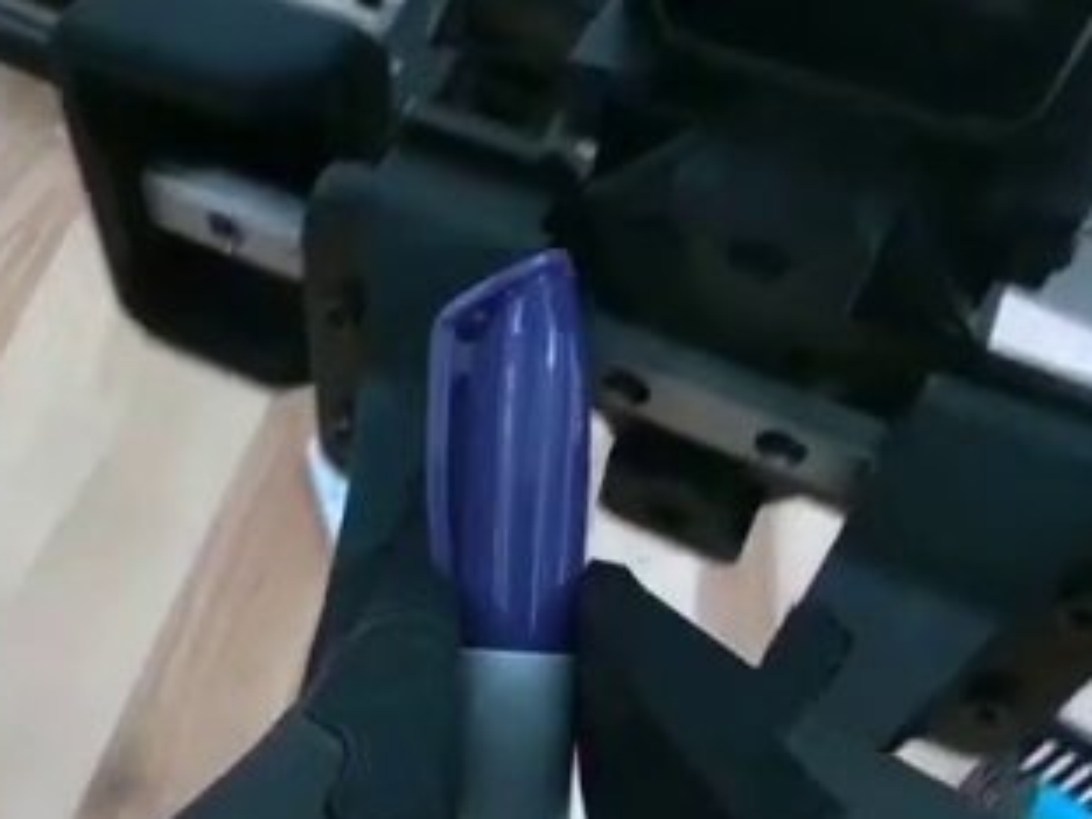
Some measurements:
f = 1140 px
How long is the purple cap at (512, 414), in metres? about 0.035 m
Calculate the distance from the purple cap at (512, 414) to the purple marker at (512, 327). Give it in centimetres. about 0.8 cm
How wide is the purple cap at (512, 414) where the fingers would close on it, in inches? about 0.6 in
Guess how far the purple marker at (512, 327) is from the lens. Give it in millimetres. about 104 mm
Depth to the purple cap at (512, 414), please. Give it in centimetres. about 10.2 cm
